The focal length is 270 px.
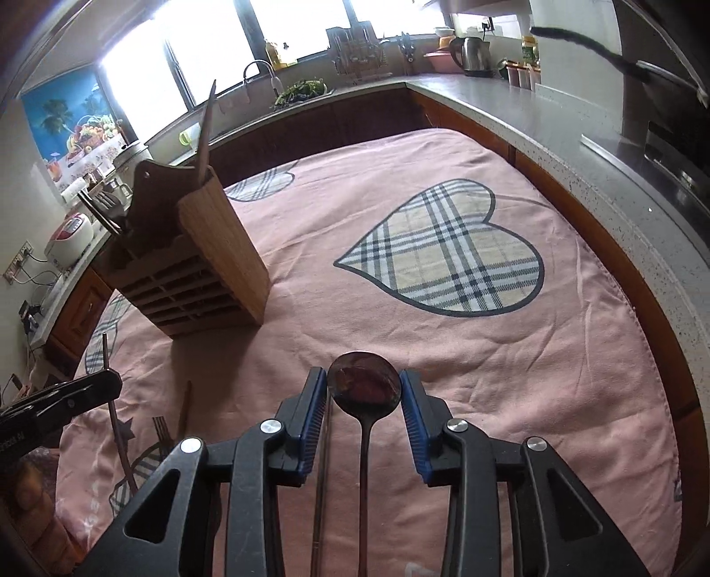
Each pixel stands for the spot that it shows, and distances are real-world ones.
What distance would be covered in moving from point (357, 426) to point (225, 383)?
0.128 metres

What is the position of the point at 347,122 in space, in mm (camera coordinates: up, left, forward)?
(861, 63, 1085)

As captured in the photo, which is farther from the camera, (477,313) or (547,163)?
(547,163)

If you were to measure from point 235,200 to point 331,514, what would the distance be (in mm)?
541

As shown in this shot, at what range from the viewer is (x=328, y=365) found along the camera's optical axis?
0.667 ft

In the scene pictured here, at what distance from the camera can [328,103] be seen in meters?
1.004

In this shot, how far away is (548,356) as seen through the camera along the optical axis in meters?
0.157

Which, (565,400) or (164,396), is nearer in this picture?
(565,400)

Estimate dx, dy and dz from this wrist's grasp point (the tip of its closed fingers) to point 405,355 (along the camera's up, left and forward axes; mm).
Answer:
(0, -31, 64)

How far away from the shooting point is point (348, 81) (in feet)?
3.918

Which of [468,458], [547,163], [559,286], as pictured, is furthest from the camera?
[547,163]

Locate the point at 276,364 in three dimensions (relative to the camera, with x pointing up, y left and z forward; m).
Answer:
(-0.050, 0.070, 0.216)

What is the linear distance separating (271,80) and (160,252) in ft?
5.616

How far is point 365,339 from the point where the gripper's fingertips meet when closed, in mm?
83

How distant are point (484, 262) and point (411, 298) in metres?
0.075

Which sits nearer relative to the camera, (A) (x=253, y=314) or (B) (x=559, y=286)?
(B) (x=559, y=286)

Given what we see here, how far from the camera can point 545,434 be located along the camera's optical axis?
0.126 metres

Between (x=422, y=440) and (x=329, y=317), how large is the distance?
0.558ft

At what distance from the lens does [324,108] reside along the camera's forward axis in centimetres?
102.4

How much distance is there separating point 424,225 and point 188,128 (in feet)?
6.032

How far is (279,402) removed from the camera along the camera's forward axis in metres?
0.193

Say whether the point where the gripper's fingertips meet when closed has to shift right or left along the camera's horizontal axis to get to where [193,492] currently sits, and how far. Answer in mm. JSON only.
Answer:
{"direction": "left", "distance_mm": 43}

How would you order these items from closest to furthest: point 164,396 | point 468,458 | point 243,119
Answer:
point 468,458 → point 164,396 → point 243,119

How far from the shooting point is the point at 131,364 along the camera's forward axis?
26.6 cm

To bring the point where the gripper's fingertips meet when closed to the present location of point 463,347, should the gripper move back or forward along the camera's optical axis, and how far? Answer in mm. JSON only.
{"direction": "forward", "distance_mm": 53}

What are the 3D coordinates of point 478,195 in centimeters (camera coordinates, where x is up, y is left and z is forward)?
(12.9, -13.9, 28.5)

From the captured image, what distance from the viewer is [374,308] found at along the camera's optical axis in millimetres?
229
